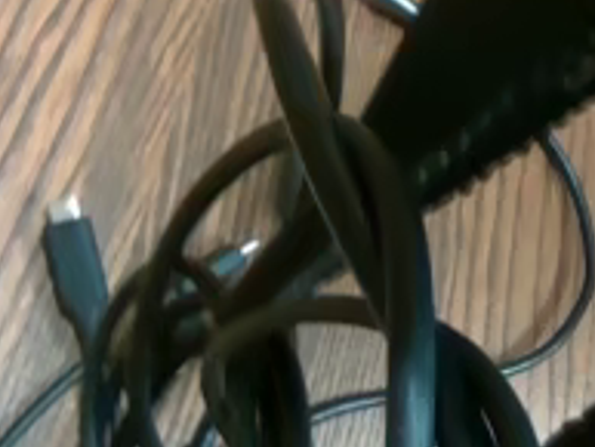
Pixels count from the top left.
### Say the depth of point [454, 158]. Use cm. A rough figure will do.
Approximately 12 cm

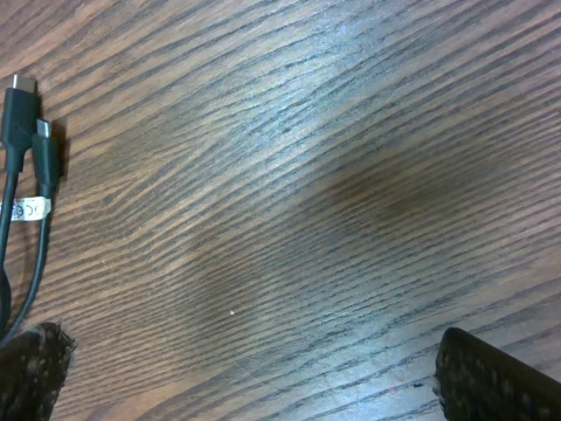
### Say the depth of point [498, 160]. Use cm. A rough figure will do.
Approximately 14 cm

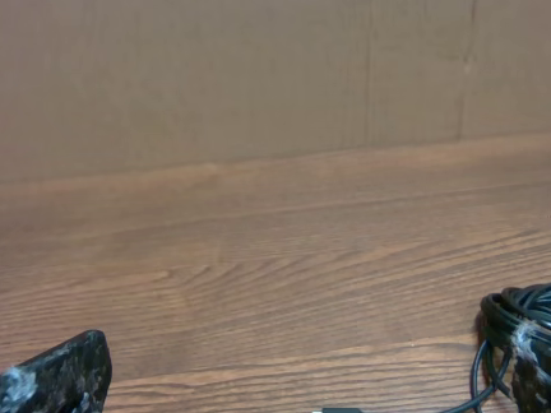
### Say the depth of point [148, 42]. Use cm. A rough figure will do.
Approximately 55 cm

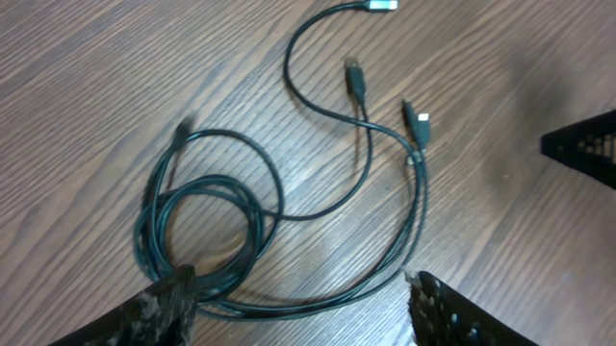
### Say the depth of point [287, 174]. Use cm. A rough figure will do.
Approximately 28 cm

